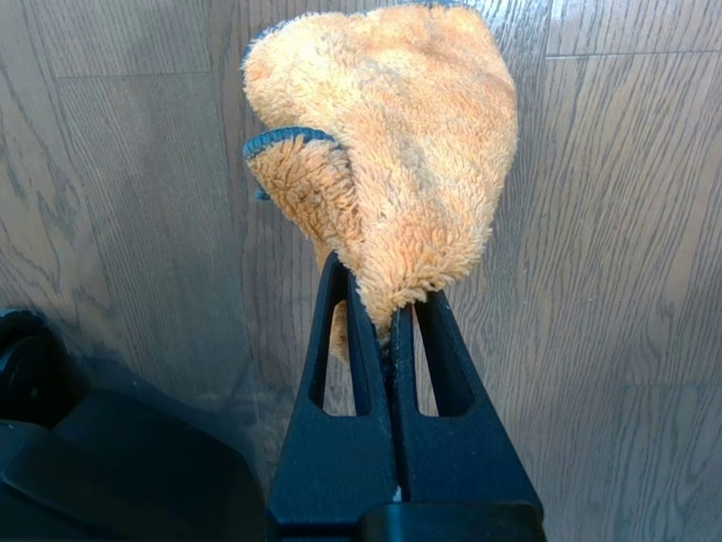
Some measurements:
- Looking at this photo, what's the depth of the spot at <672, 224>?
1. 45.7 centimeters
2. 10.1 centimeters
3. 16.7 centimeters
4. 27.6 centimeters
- 1
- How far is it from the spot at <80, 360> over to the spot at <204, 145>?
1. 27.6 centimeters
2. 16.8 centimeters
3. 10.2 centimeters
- 1
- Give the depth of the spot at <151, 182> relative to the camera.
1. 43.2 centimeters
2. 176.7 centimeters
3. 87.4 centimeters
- 1
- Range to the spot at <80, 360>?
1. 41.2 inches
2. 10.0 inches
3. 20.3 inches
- 3
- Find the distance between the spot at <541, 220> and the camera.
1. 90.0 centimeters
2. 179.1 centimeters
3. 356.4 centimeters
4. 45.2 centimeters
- 4
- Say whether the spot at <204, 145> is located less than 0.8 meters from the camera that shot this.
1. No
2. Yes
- 2
